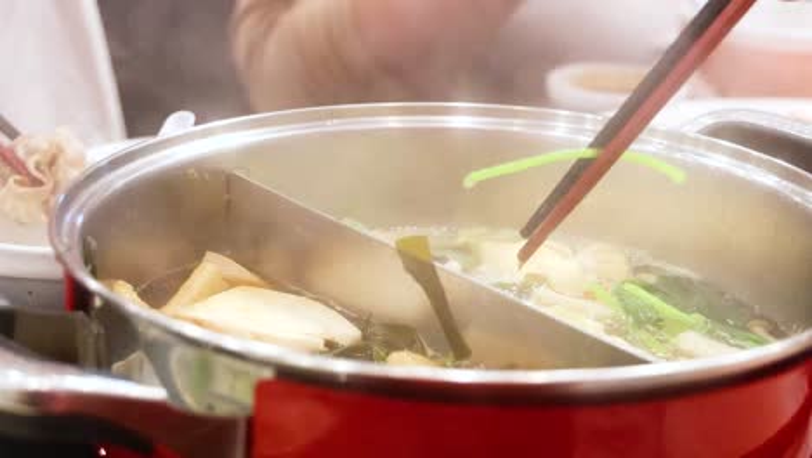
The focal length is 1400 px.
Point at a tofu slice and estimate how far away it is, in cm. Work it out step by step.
Location: (271, 318)
Opposite edges: (169, 309), (360, 332)
Size in pixels = sqrt((360 - 169)**2 + (332 - 309)**2) = 192 px
True size ~ 7.0 cm
Depth = focal length * true size / size in pixels = 1400 * 7.0 / 192 = 51.0 cm
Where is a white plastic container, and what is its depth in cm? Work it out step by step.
Location: (595, 85)
Opposite edges: (547, 89), (686, 85)
Size in pixels = sqrt((686 - 547)**2 + (89 - 85)**2) = 139 px
True size ~ 8.2 cm
Depth = focal length * true size / size in pixels = 1400 * 8.2 / 139 = 82.6 cm
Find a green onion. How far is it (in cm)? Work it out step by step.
Location: (568, 157)
Opposite edges: (465, 176), (684, 170)
Size in pixels = sqrt((684 - 465)**2 + (176 - 170)**2) = 219 px
True size ~ 9.4 cm
Depth = focal length * true size / size in pixels = 1400 * 9.4 / 219 = 60.1 cm
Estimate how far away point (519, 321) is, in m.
0.500
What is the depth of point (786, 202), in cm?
55.9
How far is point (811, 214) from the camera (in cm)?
55.3
